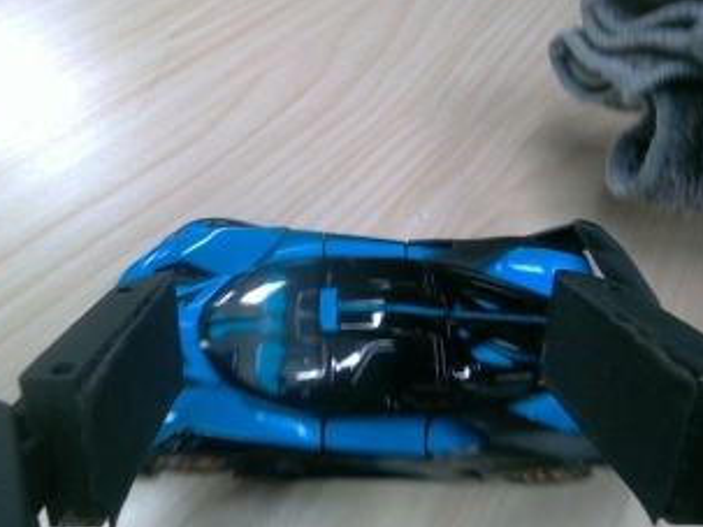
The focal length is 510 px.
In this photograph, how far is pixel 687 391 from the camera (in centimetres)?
6.6

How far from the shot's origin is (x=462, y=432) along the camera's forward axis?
0.122 meters

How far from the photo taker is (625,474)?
77 millimetres

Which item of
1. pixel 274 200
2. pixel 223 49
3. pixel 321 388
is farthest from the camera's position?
pixel 223 49

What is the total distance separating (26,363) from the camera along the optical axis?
0.135 m

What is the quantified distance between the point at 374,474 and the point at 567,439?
0.157 feet

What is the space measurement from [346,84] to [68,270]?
0.139 m

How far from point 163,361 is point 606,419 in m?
0.073

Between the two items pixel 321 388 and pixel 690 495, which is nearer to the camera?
pixel 690 495

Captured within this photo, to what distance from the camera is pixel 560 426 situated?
0.402 ft

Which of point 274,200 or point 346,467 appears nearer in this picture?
point 346,467

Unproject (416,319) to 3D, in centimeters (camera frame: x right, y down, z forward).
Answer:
(1.6, 1.4, 12.6)

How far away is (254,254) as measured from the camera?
14.1 cm

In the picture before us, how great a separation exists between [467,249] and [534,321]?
2.8 centimetres

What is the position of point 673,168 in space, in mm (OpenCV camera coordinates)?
(100, -30, 164)

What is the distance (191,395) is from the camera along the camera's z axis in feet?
0.383

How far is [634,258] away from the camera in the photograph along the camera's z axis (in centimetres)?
19.3

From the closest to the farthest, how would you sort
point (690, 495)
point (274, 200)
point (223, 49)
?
point (690, 495) < point (274, 200) < point (223, 49)

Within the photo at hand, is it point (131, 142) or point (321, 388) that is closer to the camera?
point (321, 388)

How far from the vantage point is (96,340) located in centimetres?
6.9

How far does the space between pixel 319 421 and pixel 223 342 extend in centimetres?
3.1

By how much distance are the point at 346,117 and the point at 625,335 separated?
15.9cm

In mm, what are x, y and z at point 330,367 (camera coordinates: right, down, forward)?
(-5, 25, 120)
